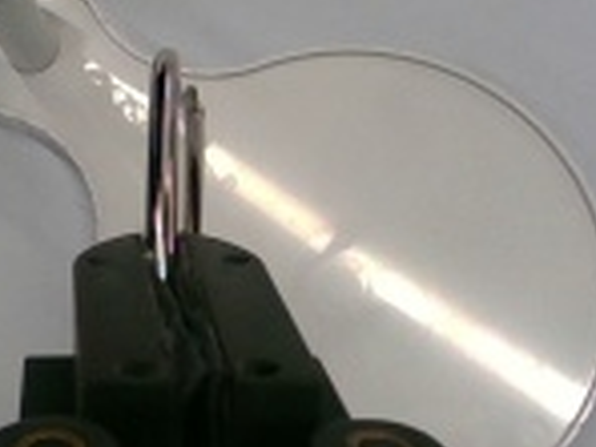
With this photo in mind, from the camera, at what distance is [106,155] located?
0.32 m

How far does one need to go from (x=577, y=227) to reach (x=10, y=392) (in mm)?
201

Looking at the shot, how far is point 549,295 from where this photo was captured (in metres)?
0.30

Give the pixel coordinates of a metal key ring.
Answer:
(163,171)

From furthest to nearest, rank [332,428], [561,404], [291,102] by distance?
[291,102], [561,404], [332,428]

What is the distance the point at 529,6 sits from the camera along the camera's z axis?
34.0cm

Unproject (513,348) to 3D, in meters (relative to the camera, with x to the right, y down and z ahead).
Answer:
(0.066, 0.040, 0.301)

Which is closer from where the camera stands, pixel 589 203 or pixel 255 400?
pixel 255 400

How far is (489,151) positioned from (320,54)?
6.6 centimetres

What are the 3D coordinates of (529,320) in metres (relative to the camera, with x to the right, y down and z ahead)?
(0.071, 0.031, 0.303)

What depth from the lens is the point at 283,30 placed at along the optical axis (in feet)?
1.11

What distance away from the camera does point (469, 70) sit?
1.096 ft

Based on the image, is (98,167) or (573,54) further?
(573,54)

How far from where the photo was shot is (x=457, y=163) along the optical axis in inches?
12.41

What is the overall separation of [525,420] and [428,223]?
6.9 centimetres

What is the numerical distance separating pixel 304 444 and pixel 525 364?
22.9cm

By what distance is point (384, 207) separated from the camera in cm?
31.1

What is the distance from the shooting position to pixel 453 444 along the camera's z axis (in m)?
0.29
